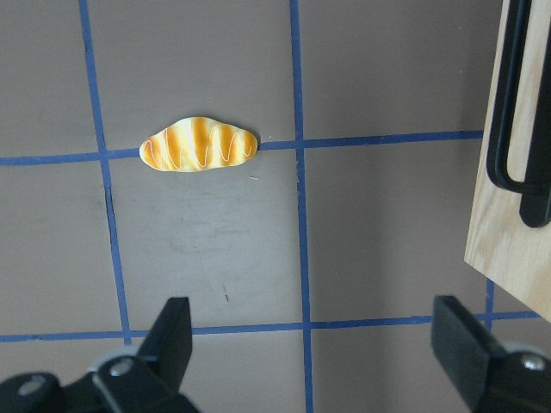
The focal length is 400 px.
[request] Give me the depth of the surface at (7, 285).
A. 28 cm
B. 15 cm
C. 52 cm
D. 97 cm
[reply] C
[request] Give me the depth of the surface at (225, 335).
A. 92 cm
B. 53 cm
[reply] B
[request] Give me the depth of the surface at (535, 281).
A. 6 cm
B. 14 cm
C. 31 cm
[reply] C
